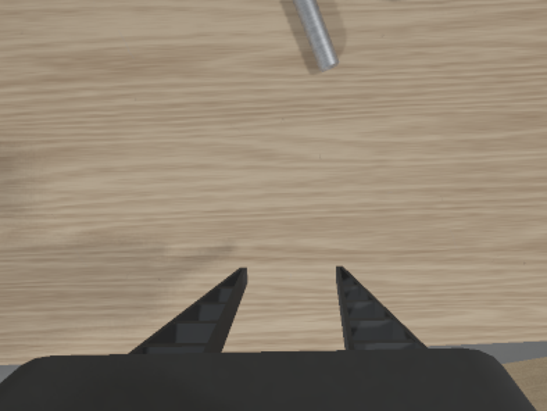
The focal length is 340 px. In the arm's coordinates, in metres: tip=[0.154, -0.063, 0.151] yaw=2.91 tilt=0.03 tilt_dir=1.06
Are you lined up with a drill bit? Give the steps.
Drill bit: pixel (307, 7)
Spot straight below the gripper: (300, 214)
Gap right in the image ≈ 0.006 m
Gap up in the image ≈ 0.117 m
Image right, in the arm's axes = (cos(yaw), sin(yaw)) = (cos(2.91), sin(2.91)) = (-0.973, 0.230)
Image up, in the arm's axes = (-sin(yaw), cos(yaw)) = (-0.230, -0.973)
Move = gap right * image right + gap up * image up = 0.006 * (-0.973, 0.230) + 0.117 * (-0.230, -0.973) = (-0.033, -0.112) m
Goal = tip + move = (0.154, -0.063) + (-0.033, -0.112) = (0.121, -0.175) m
Distance to move = sqrt((-0.033)^2 + (-0.112)^2) = 0.117 m
Lined up (within 0.02 m)? 0.117 >= 0.02, so no
